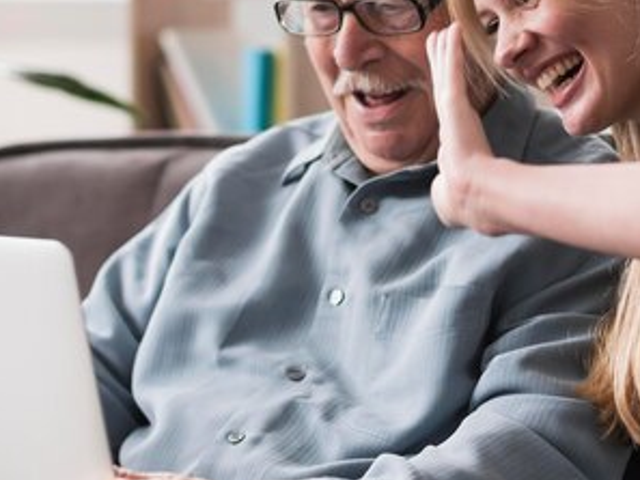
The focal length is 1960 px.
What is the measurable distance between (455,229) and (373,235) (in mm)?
94

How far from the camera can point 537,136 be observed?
6.06 ft

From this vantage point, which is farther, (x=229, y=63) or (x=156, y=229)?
(x=229, y=63)

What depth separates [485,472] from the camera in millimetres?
1578

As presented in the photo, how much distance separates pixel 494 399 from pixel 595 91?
276 millimetres

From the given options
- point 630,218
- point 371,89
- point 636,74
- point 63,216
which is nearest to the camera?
point 630,218

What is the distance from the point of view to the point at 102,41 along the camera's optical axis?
445 centimetres

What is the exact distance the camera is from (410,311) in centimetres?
177

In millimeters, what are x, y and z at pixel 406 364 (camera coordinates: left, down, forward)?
(-76, 110, 1730)

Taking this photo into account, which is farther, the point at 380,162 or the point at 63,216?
the point at 63,216

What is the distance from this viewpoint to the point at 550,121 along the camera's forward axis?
1.86 metres

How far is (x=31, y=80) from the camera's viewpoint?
318 centimetres

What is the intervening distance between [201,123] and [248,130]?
133 millimetres

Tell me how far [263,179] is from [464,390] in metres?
0.40

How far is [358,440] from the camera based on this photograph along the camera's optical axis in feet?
5.61

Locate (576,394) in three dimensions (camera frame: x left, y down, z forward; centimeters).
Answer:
(-22, 13, 165)

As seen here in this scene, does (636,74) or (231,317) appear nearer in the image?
(636,74)

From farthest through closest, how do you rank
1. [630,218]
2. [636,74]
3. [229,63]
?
[229,63] > [636,74] > [630,218]

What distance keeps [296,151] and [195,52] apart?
1.80 metres

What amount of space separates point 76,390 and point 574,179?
381 mm

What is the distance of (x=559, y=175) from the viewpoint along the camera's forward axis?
1.35 metres

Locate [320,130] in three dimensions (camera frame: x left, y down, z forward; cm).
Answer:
(0, -11, 205)

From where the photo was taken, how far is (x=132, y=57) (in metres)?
3.87
